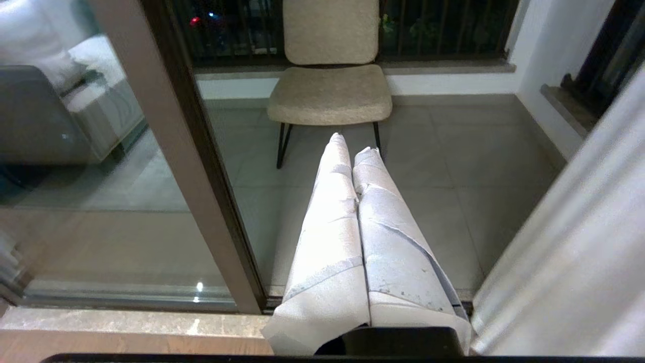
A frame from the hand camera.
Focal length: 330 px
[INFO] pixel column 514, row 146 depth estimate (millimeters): 1783
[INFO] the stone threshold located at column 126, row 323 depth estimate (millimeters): 1159
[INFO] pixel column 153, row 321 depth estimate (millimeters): 1160
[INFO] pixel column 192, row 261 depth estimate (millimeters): 1028
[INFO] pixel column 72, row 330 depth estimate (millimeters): 1150
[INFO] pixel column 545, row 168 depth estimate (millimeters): 1654
